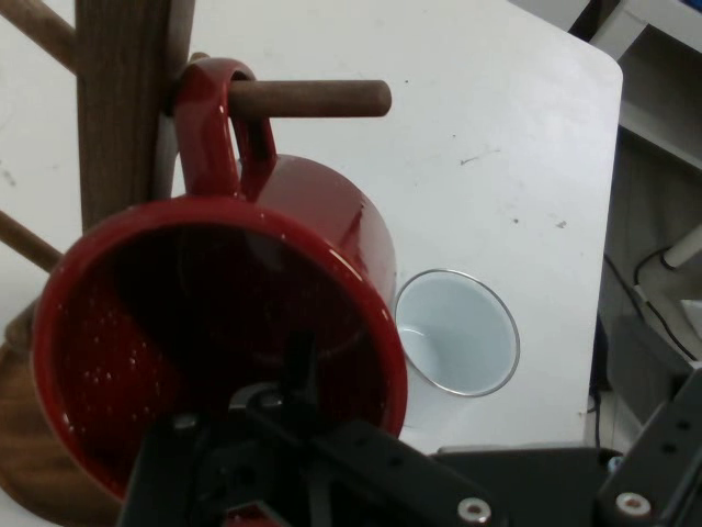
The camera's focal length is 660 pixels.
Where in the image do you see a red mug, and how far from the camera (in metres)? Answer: column 219, row 329, 0.25 m
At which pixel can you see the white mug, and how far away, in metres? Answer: column 454, row 329, 0.46 m
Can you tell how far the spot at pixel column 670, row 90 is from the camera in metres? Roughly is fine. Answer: 1.37 m
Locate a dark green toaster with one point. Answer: I don't see a dark green toaster.
